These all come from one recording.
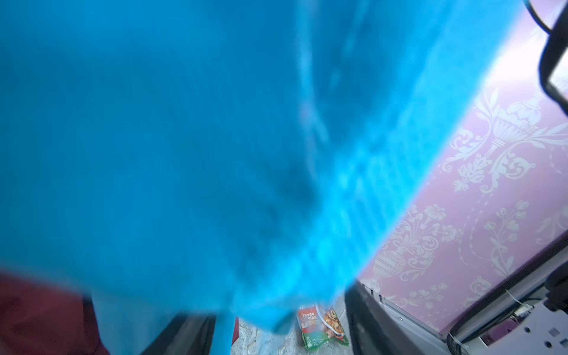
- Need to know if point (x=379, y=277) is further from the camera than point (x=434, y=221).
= yes
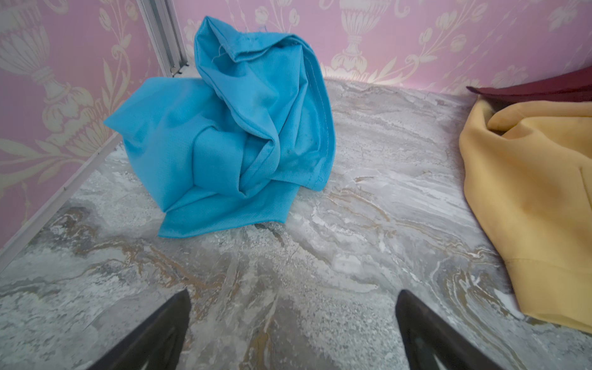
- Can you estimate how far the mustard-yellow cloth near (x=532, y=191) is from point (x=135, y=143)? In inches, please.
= 15.5
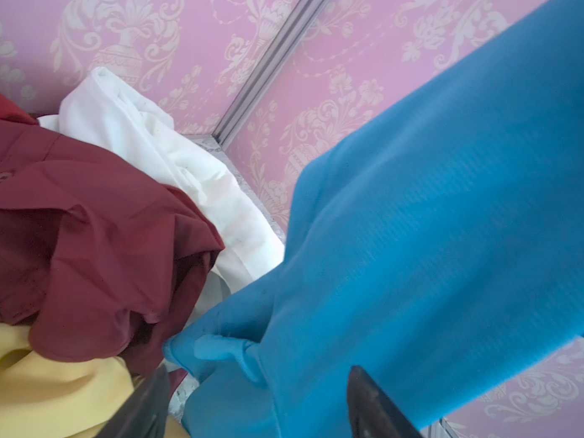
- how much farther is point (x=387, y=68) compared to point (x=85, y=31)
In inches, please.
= 9.3
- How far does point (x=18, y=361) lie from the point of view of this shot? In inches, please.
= 6.5
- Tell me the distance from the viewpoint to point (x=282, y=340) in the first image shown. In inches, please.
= 15.9
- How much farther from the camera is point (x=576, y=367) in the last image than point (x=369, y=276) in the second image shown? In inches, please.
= 14.7
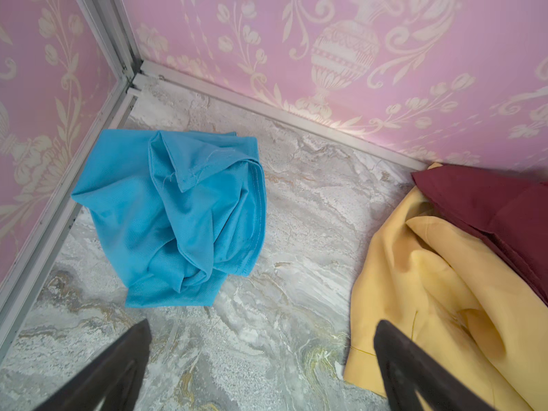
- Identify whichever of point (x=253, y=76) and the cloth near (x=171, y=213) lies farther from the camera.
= point (x=253, y=76)
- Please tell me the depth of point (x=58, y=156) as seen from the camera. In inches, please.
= 12.3
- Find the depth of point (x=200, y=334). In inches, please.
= 11.1
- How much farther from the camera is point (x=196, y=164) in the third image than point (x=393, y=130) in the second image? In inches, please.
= 3.6
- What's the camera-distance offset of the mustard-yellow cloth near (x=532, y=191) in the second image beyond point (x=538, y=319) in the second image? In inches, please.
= 1.7
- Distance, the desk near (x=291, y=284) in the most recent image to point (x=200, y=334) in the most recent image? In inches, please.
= 5.1
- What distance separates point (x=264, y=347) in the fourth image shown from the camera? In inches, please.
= 11.6
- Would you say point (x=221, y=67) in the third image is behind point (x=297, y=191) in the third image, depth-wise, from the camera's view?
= yes
